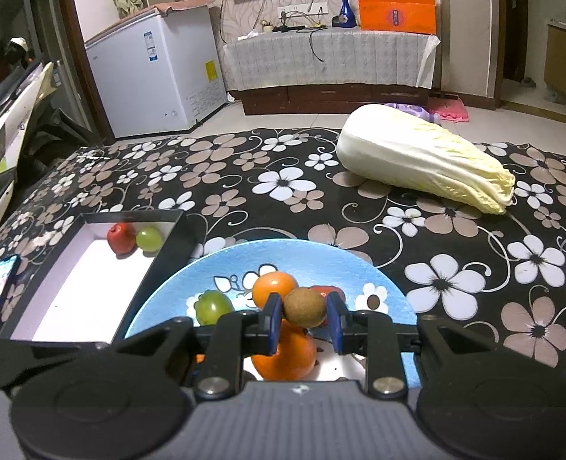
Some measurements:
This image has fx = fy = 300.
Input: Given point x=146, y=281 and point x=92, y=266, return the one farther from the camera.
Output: Point x=92, y=266
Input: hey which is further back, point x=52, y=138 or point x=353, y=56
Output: Point x=353, y=56
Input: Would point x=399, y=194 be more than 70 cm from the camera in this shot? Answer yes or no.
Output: No
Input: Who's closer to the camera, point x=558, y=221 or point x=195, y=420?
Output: Point x=195, y=420
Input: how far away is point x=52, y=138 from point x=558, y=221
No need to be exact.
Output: 178 cm
